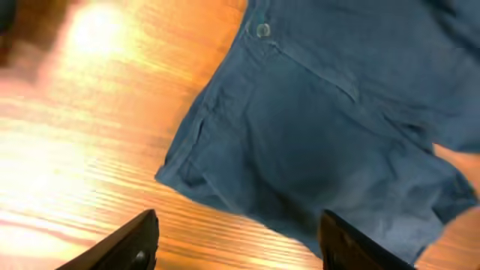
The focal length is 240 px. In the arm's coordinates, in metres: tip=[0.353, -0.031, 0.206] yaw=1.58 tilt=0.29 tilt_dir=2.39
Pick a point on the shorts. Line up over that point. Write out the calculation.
Shorts: at (322, 127)
Going straight down, the gripper lands at: (205, 120)
Offset right in the image ~ 0.161 m
Offset up in the image ~ -0.014 m
Image right, in the arm's axes = (cos(yaw), sin(yaw)) = (cos(1.58), sin(1.58)) = (-0.009, 1.000)
Image up, in the arm's axes = (-sin(yaw), cos(yaw)) = (-1.000, -0.009)
Move = offset right * image right + offset up * image up = 0.161 * (-0.009, 1.000) + (-0.014) * (-1.000, -0.009) = (0.013, 0.161) m
Target = tip + move = (0.353, -0.031) + (0.013, 0.161) = (0.366, 0.130) m
Distance to move = sqrt(0.013**2 + 0.161**2) = 0.162 m
Lined up before the move (within 0.02 m)? 0.162 >= 0.02, so no
